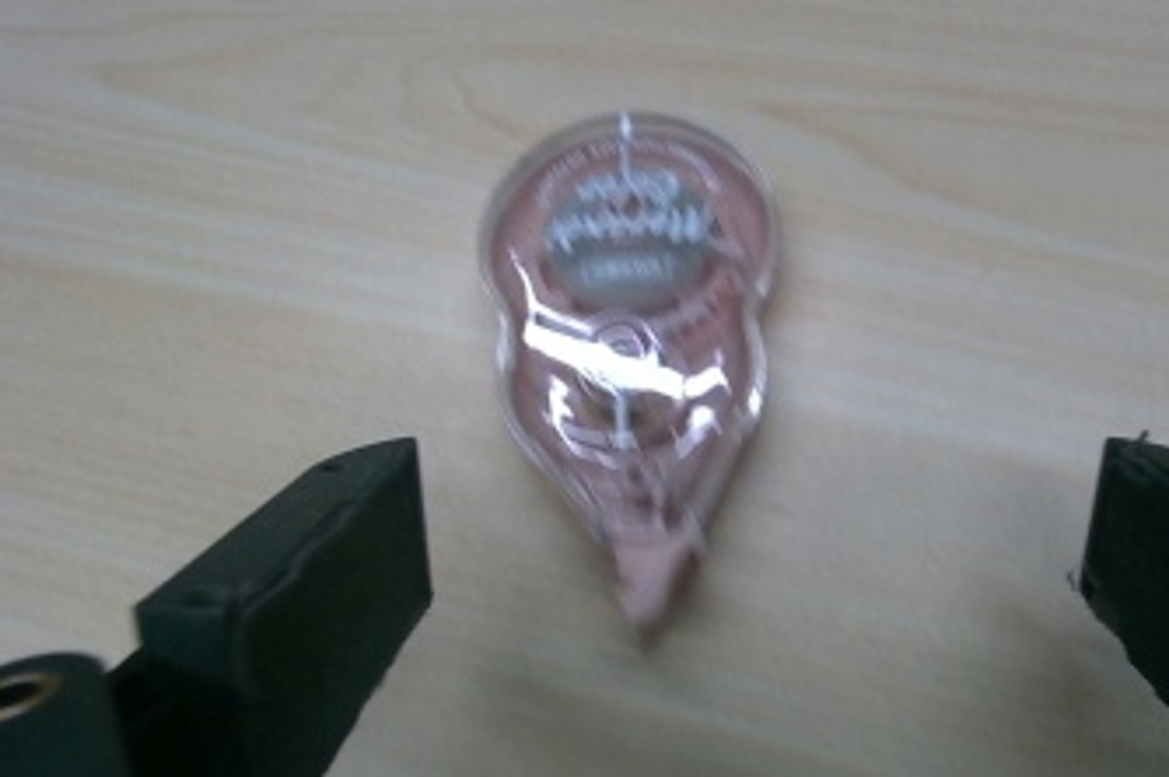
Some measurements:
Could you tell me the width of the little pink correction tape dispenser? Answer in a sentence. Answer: The little pink correction tape dispenser measures 4.2 cm across.
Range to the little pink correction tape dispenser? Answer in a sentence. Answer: Along the camera's viewing axis, the little pink correction tape dispenser is 12.4 cm out.
